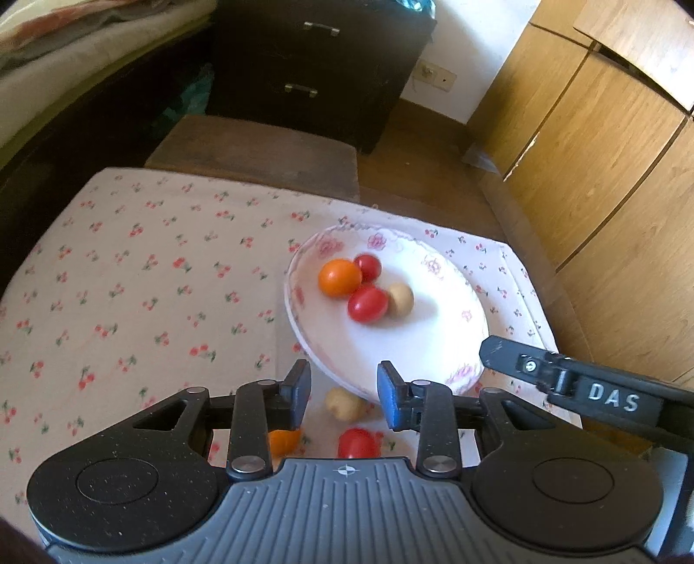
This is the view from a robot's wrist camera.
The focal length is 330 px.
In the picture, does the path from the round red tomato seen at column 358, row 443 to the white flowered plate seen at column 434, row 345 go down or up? up
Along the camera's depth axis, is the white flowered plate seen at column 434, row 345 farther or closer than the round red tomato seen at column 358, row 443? farther
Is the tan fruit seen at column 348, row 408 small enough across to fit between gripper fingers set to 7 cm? yes
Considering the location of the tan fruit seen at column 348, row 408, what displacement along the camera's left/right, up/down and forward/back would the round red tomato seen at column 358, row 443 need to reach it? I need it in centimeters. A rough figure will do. left 1 cm, up 2 cm, forward 2 cm
